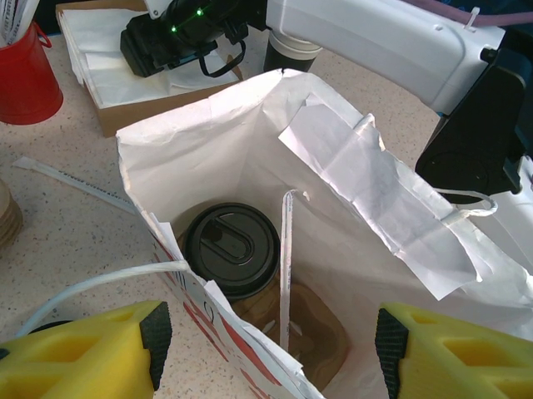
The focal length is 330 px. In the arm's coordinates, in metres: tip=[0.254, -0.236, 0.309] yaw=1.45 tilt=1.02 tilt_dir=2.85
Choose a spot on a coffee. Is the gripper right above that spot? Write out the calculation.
Coffee: pixel (231, 248)
Going straight down, the gripper lands at: (198, 366)
Offset right in the image ~ 0.011 m
Offset up in the image ~ 0.089 m
Image right, in the arm's axes = (cos(yaw), sin(yaw)) = (cos(1.45), sin(1.45)) = (0.121, 0.993)
Image up, in the arm's axes = (-sin(yaw), cos(yaw)) = (-0.993, 0.121)
Move = offset right * image right + offset up * image up = 0.011 * (0.121, 0.993) + 0.089 * (-0.993, 0.121) = (-0.087, 0.022) m
New position = tip + move = (0.254, -0.236) + (-0.087, 0.022) = (0.167, -0.214) m
Length of the move = sqrt((-0.087)**2 + 0.022**2) = 0.090 m
Lined up (within 0.02 m)? 0.090 >= 0.02, so no
